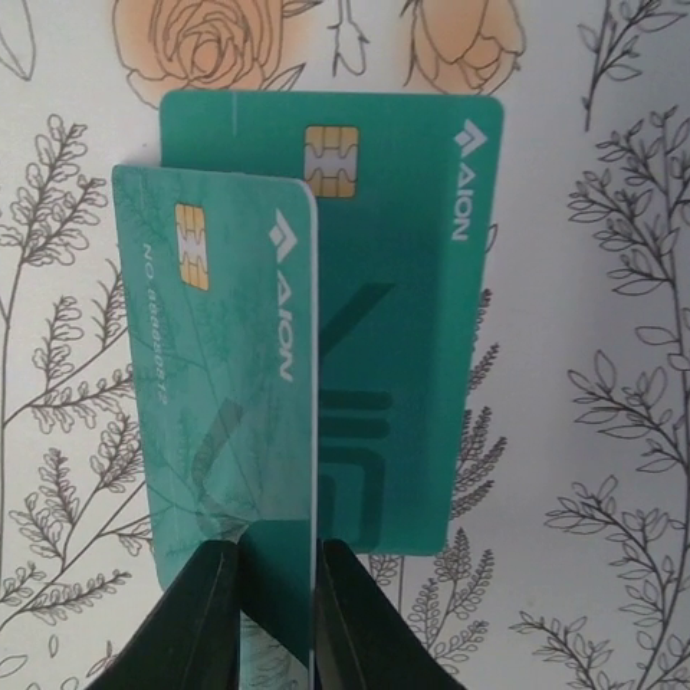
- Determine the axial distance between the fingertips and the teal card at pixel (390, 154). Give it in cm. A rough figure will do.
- About 3 cm, forward only.
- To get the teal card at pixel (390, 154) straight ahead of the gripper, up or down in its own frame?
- You'd move up.
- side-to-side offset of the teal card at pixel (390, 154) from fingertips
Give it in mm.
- 16 mm right, approximately.
